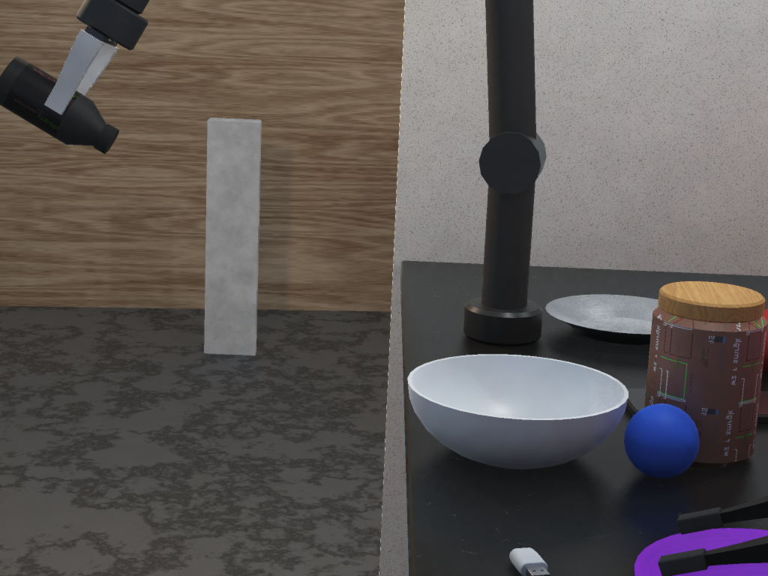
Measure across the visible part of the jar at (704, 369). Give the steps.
Physical size ≈ 14.9 cm
Edges: (696, 466), (713, 282)
Size in the image = √((713 − 696)² + (466 − 282)²) = 185 px
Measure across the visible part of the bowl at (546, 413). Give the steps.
Physical size ≈ 15.8 cm
Edges: (412, 407), (621, 417)
Size in the image = √((621 − 412)² + (417 − 407)²) = 209 px
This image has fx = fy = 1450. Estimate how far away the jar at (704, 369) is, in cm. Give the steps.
Depth = focal length × physical size ÷ size in the image = 1450 × 14.9 ÷ 185 = 116.8 cm
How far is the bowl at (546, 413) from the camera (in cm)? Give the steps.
Depth = focal length × physical size ÷ size in the image = 1450 × 15.8 ÷ 209 = 109.6 cm
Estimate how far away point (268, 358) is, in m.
3.769
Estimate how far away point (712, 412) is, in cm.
112.2
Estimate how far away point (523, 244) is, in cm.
145.6
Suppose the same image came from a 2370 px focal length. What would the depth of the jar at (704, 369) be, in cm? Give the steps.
Depth = focal length × physical size ÷ size in the image = 2370 × 14.9 ÷ 185 = 190.9 cm
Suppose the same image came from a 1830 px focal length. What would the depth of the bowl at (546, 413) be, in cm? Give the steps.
Depth = focal length × physical size ÷ size in the image = 1830 × 15.8 ÷ 209 = 138.3 cm
